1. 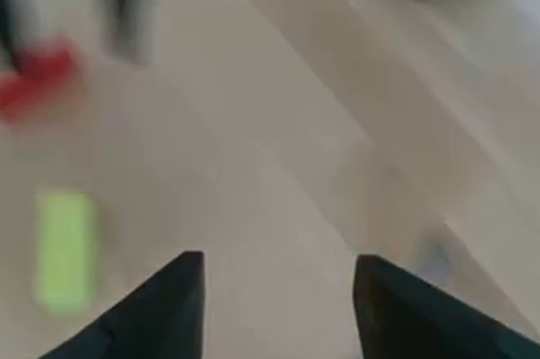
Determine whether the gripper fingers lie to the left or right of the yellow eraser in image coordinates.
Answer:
Right.
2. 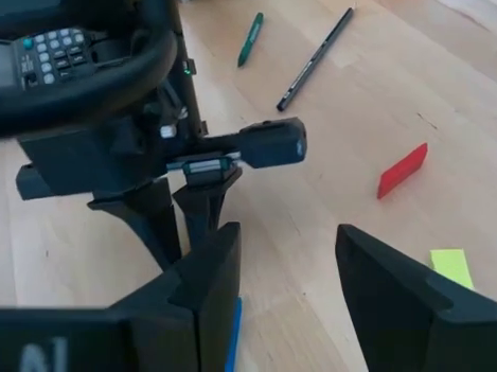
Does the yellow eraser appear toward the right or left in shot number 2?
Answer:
Right.
